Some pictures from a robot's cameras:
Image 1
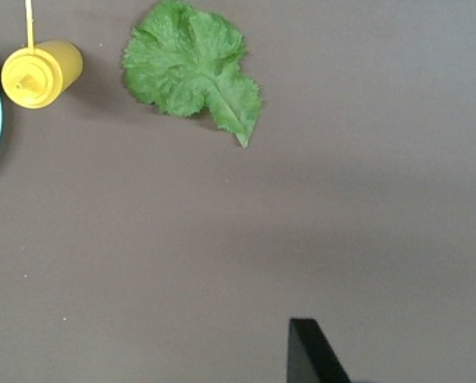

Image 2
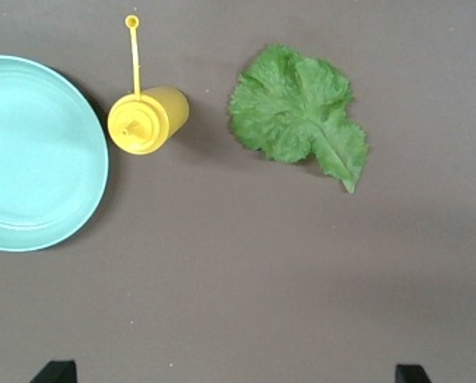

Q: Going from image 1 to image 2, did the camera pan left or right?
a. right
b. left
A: b.
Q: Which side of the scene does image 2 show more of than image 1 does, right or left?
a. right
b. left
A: b.
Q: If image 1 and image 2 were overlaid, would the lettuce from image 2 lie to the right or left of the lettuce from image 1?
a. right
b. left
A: a.
